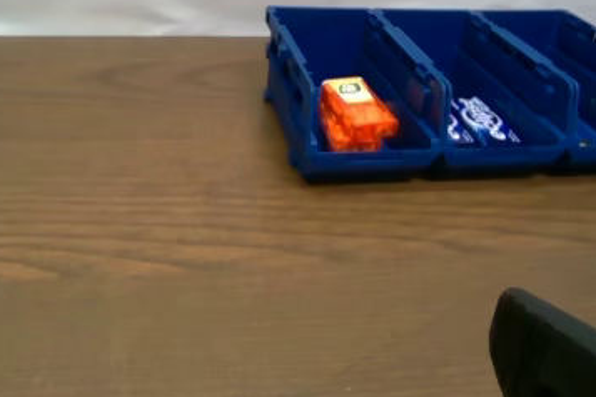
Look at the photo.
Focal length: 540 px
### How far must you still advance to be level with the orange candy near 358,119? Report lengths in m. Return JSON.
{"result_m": 0.291}

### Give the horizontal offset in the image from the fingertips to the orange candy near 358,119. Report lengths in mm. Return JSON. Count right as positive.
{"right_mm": 83}

